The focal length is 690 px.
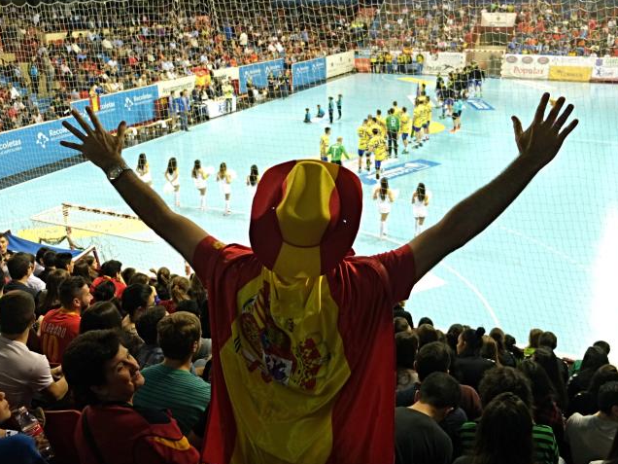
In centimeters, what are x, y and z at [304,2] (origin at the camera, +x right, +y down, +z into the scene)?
(-19, -987, 2955)

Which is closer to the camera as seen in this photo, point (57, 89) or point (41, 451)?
point (41, 451)

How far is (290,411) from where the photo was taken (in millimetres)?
1676

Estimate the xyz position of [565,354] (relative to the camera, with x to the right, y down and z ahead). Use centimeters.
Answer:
(299, 143, 799)

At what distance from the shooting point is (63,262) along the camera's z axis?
6943 mm

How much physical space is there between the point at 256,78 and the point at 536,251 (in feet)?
48.5

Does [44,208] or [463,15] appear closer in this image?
[44,208]

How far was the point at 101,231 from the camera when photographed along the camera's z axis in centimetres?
1204

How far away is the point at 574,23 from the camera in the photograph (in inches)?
951

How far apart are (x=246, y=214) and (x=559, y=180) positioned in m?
6.73

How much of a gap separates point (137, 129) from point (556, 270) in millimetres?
12438

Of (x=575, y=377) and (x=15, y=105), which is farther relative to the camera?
(x=15, y=105)

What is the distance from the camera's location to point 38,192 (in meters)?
14.8

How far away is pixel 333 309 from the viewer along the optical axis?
1638mm

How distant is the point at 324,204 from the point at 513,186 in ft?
1.73

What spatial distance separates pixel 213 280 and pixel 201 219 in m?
11.5

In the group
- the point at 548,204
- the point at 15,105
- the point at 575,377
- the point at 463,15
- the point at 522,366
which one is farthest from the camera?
the point at 463,15

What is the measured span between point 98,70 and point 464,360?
1847 cm

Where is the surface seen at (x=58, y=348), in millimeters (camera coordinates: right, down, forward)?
(-1579, 736, 4369)

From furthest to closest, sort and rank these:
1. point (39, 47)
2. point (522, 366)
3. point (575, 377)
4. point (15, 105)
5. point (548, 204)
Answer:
point (39, 47), point (15, 105), point (548, 204), point (575, 377), point (522, 366)

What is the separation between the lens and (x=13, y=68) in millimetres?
18244

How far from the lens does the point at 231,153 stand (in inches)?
693

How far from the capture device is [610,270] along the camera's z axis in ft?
33.1
